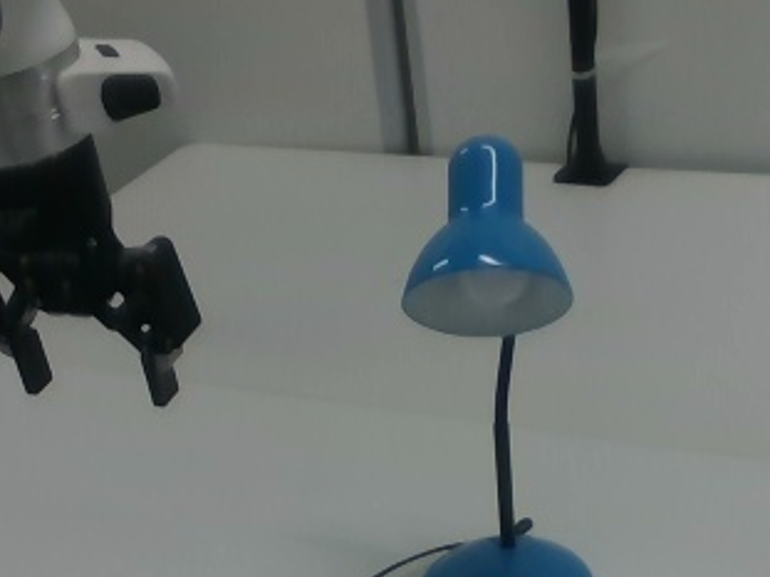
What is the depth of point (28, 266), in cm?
86.8
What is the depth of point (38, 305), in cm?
88.5
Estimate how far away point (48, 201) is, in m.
0.813
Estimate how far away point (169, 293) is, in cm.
85.1
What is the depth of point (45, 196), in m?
0.811
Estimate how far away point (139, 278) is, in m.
0.842
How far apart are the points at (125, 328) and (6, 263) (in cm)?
8.0
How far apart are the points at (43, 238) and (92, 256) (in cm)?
3.3
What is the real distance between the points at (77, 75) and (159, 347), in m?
0.164
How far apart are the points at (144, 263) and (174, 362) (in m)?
0.077
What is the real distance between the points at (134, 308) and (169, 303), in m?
0.031
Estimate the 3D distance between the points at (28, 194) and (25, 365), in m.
0.145
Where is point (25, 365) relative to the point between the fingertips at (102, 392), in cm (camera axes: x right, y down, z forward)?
-4.7, -1.7, -0.2
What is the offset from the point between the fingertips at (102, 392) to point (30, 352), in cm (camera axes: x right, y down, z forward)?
-4.5, -2.5, 0.1
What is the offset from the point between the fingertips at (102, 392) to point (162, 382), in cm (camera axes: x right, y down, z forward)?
4.1, -0.4, -3.3
